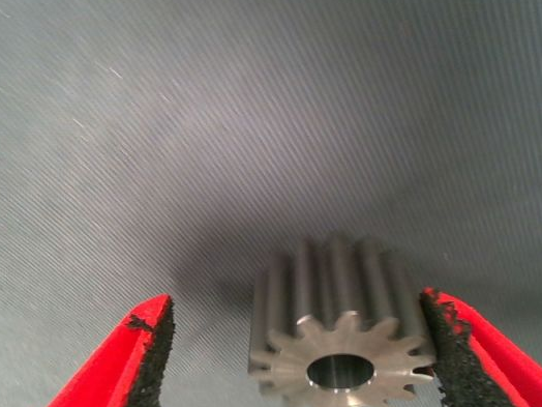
(1) Give the 3D distance separating pixel x=171, y=200 and pixel x=262, y=340. Roughly is fine.
Solution: The distance from pixel x=171, y=200 to pixel x=262, y=340 is 37 mm.
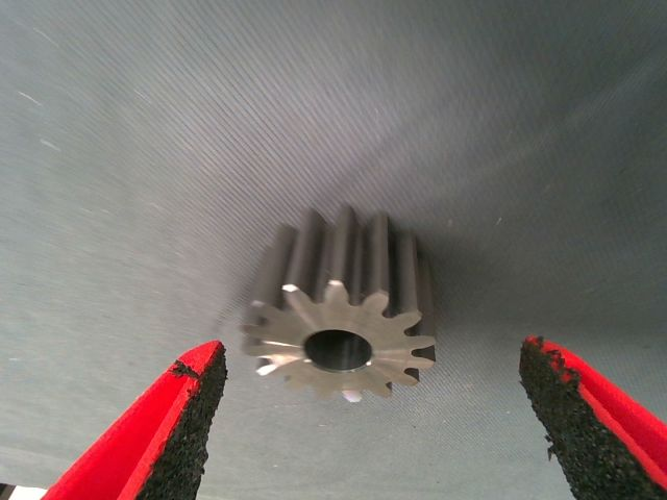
(2) Give the 3D distance separating pixel x=180, y=332 and pixel x=245, y=88. Roughly is fine.
Solution: The distance from pixel x=180, y=332 to pixel x=245, y=88 is 79 mm.
